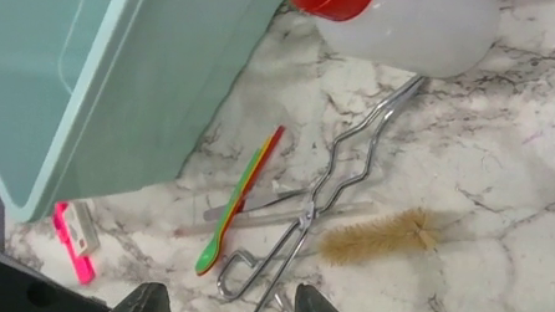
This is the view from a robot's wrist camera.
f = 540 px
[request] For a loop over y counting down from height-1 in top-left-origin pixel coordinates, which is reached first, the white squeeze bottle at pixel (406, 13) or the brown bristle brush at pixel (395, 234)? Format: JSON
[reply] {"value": "the brown bristle brush"}
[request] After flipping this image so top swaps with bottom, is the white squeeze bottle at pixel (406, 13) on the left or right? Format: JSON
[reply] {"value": "right"}
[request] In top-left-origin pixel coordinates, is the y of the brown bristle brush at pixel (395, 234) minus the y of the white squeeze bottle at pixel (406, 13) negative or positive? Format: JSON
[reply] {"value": "positive"}
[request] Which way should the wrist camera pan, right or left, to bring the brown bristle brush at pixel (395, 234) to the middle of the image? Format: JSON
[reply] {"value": "right"}
